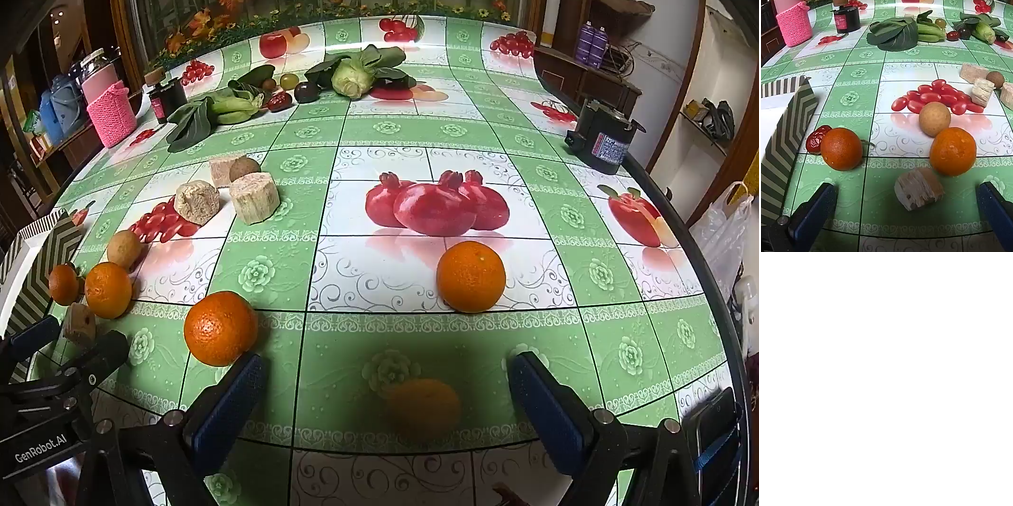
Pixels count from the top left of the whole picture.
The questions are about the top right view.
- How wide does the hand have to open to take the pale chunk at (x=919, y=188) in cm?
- 2.7cm.
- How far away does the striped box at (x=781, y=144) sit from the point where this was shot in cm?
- 10.8cm.
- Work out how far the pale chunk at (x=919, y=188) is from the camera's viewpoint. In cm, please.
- 9.2cm.
